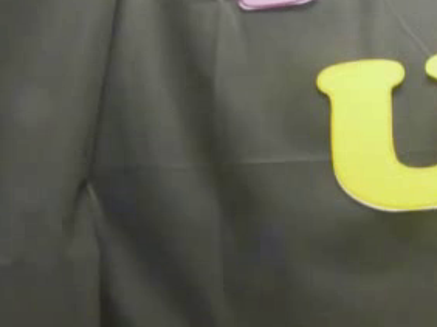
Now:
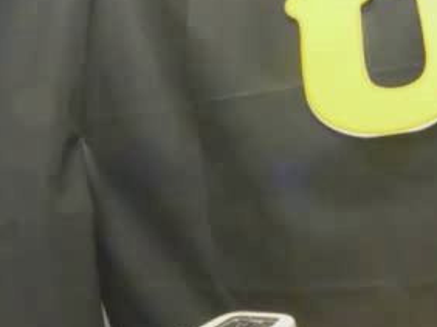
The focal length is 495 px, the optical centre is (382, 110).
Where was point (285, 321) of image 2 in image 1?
out of view
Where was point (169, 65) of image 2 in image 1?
[192, 121]
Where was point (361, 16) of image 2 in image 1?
[391, 98]
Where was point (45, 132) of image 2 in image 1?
[58, 174]
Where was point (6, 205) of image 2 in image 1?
[16, 245]
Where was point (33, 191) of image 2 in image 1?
[42, 233]
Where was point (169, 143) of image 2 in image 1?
[188, 198]
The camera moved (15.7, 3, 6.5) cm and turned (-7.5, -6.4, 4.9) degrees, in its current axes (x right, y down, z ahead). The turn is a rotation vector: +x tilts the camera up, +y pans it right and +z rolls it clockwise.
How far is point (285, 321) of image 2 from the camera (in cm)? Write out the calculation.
Match in image 1: out of view, so can't triangulate
Estimated depth: about 65.2 cm
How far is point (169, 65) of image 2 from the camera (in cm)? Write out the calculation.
Match in image 1: (192, 121)
Lens distortion: too large to triangulate
Estimated depth: about 98.4 cm
